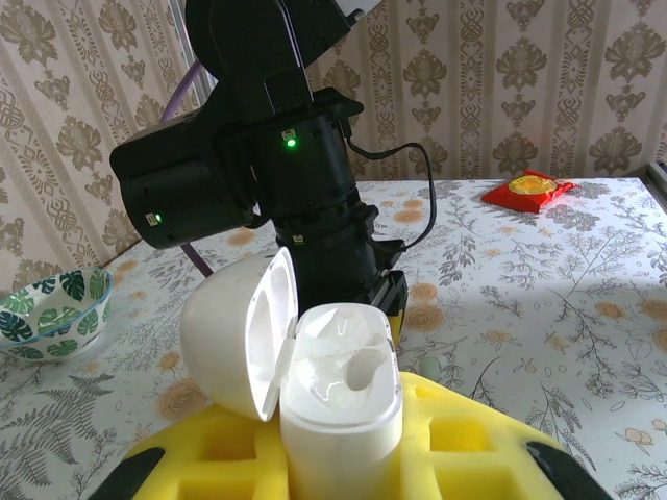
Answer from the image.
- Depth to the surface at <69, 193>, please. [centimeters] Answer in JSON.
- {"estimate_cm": 53.5}
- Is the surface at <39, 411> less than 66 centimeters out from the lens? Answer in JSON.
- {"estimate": true}
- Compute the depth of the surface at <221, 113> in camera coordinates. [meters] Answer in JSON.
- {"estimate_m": 0.205}
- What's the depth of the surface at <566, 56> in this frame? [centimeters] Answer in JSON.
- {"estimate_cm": 57.0}
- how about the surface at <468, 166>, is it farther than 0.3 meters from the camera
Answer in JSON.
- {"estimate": true}
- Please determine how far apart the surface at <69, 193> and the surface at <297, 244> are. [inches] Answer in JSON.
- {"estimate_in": 17.7}
